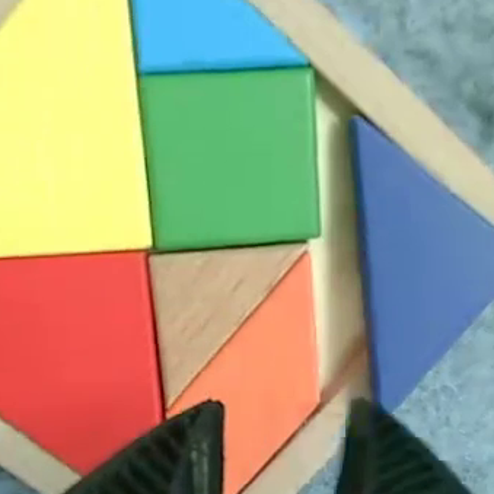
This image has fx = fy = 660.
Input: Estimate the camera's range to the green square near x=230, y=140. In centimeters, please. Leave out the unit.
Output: 13.3
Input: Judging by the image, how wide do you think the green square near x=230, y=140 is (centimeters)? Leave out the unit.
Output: 3.4
